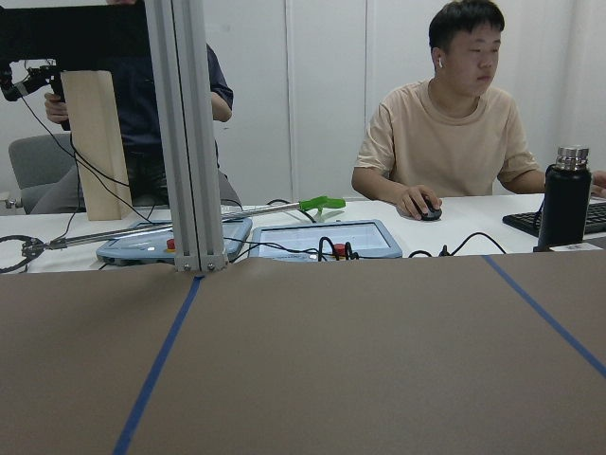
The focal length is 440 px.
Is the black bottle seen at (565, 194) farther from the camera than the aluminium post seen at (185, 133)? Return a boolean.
True
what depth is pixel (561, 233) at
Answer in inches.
30.5
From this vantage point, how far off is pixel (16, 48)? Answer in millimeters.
1084
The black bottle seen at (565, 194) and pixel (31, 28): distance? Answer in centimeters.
124.1
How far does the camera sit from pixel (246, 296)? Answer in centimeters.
53.4
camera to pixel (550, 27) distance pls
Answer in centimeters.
212.5
